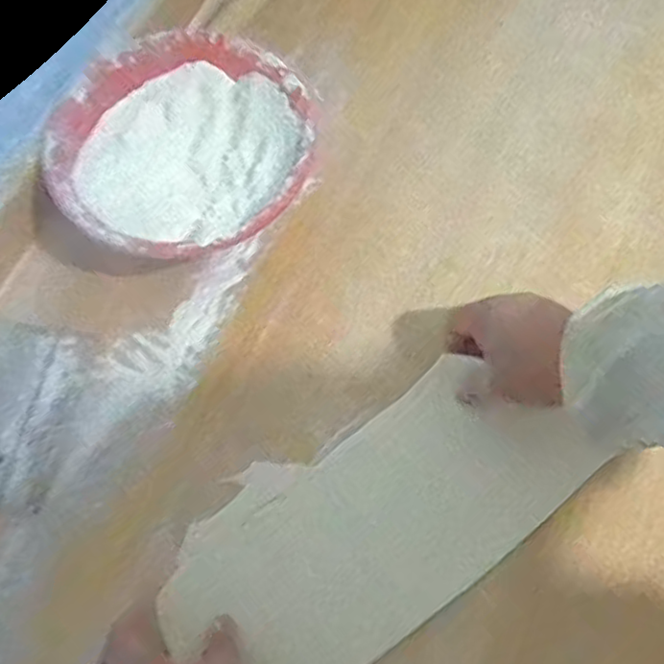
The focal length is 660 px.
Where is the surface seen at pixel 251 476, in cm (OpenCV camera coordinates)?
(-5.9, 10.6, 48.6)

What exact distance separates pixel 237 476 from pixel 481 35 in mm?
462

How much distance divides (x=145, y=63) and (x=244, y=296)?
0.731 feet

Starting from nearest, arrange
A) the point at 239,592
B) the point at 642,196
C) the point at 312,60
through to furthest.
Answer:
the point at 239,592, the point at 642,196, the point at 312,60

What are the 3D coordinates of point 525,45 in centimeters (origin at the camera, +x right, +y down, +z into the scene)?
(18.3, -27.0, 62.7)

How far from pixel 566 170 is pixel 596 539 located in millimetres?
309

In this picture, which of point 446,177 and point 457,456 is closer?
point 457,456

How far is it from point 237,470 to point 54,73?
35.2 cm

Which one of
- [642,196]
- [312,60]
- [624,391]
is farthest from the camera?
[312,60]

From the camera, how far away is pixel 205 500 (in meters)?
0.479

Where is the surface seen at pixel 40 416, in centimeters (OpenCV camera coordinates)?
(-22.3, 6.5, 50.8)

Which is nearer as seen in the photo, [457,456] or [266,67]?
[457,456]

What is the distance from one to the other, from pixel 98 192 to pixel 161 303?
0.355ft

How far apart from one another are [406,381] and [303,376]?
0.266ft

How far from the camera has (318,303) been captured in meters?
0.541

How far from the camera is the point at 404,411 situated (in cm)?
49.2

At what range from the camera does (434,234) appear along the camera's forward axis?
22.30 inches

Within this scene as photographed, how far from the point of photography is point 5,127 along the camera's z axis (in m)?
0.522

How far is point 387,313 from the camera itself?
1.752 ft

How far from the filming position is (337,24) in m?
0.647

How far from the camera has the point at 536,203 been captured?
0.571 meters

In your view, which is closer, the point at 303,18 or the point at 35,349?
the point at 35,349

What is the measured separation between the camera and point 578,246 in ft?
1.818
